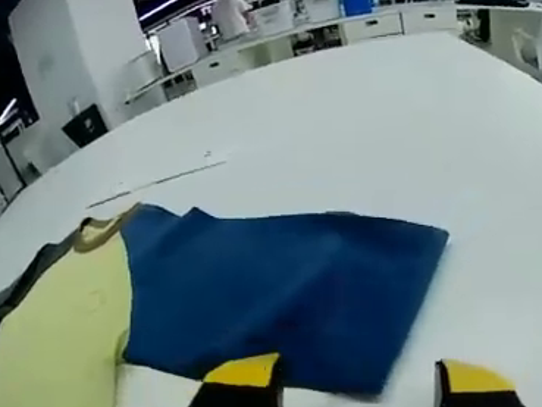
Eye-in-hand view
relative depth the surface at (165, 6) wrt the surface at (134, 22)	2602 millimeters
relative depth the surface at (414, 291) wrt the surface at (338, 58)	-533 millimeters
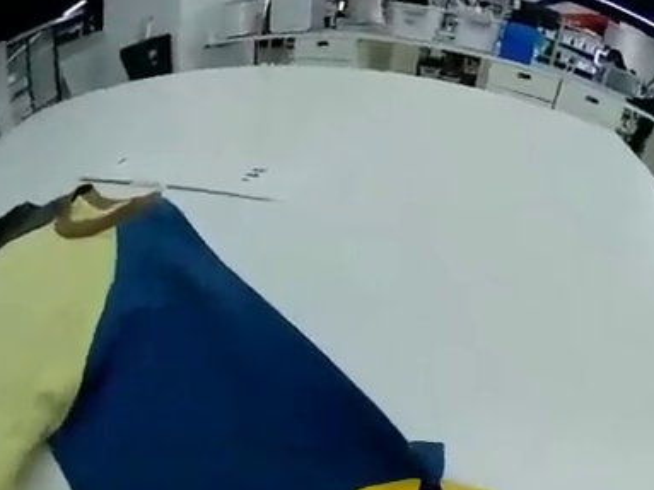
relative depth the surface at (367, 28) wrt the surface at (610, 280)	2011 millimeters
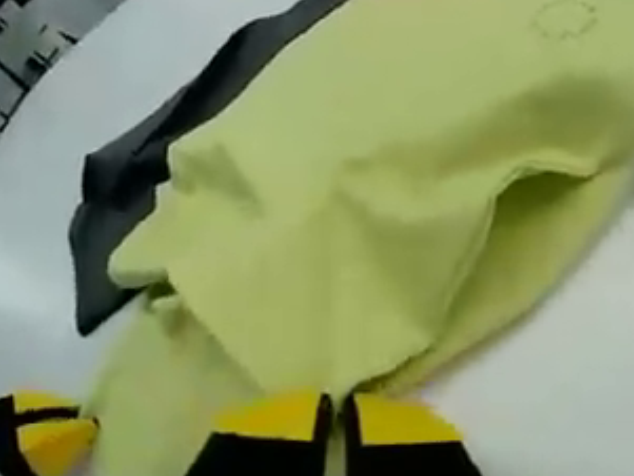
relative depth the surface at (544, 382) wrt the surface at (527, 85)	-40 millimeters
